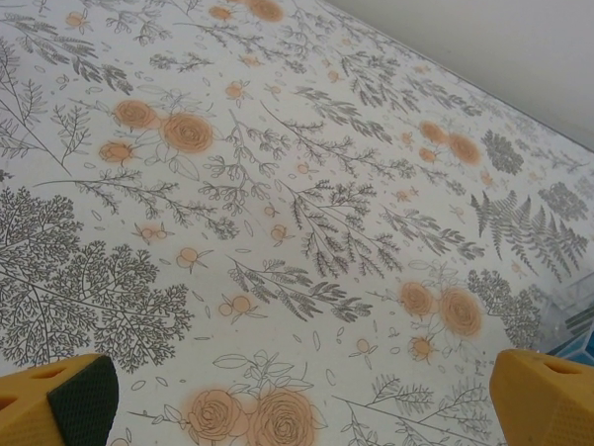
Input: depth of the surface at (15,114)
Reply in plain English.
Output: 26.2 centimetres, roughly.
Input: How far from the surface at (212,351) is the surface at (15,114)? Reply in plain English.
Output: My estimate is 20.9 centimetres.
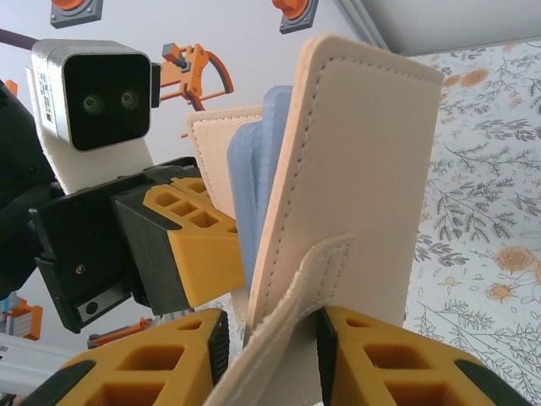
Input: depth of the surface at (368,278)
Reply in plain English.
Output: 10.1 centimetres, roughly.
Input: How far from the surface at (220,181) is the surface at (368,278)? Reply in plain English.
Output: My estimate is 6.8 centimetres.
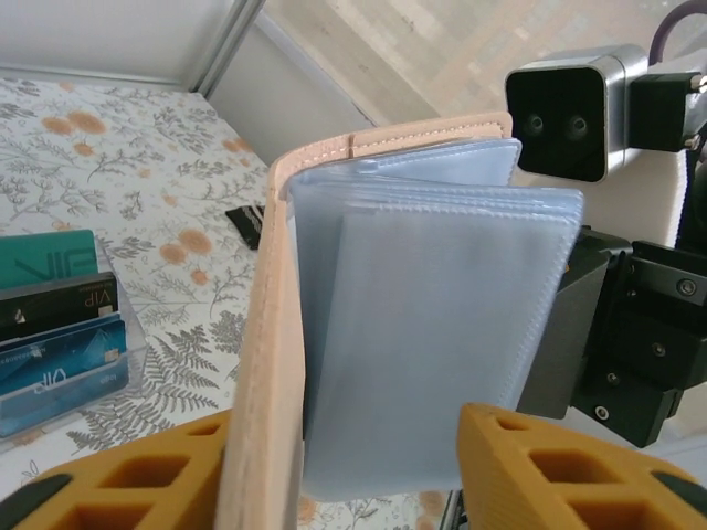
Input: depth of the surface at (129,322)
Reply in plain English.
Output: 33.8 centimetres, roughly.
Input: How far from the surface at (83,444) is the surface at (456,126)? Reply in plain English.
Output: My estimate is 34.2 centimetres.
